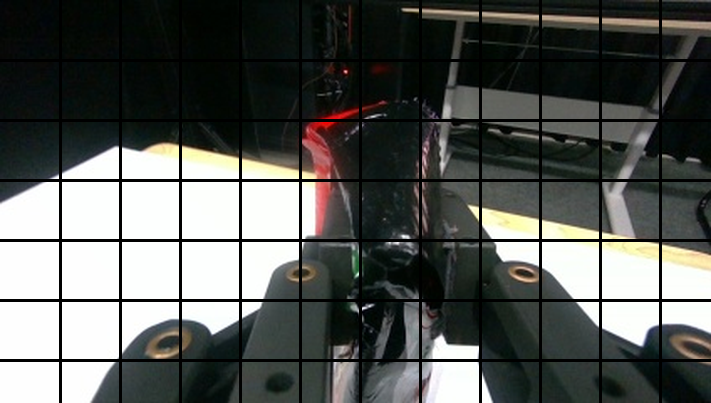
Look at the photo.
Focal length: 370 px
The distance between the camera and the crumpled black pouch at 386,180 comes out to 0.1 m.
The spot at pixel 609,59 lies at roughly 1.6 m from the camera.
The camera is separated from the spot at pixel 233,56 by 1.6 m.
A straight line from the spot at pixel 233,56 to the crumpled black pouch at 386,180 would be 1.7 m long.
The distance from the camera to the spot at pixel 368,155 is 0.1 m.
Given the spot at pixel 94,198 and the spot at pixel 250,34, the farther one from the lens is the spot at pixel 250,34.
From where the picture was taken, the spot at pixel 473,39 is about 1.6 m away.
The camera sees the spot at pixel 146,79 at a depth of 1.3 m.
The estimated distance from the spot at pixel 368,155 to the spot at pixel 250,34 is 1.7 m.
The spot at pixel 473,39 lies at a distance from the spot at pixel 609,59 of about 0.6 m.
